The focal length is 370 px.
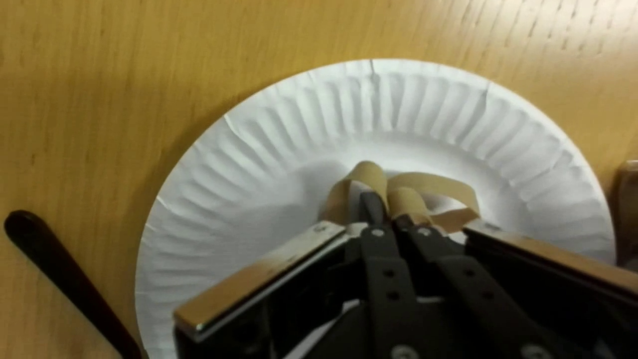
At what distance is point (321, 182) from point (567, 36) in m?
0.124

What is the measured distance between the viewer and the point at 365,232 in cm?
12.4

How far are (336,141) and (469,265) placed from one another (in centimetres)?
8.4

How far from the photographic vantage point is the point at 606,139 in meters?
0.171

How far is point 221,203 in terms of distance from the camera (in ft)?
0.557

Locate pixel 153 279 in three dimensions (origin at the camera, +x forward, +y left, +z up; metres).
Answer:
(0.173, 0.078, -0.047)

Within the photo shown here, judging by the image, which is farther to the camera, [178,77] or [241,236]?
[241,236]

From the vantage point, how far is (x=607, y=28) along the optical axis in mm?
157

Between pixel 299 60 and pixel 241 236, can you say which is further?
pixel 241 236

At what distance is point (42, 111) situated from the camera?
15.9 cm

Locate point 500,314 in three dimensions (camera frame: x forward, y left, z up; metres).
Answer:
(0.078, -0.039, -0.029)

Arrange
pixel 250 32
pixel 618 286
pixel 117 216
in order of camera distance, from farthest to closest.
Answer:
pixel 117 216
pixel 250 32
pixel 618 286

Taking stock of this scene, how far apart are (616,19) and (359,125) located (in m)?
0.118

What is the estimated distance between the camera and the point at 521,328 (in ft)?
0.242

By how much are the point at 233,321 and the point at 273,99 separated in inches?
3.67

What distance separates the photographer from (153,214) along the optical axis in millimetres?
164

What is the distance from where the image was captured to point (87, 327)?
0.625 feet
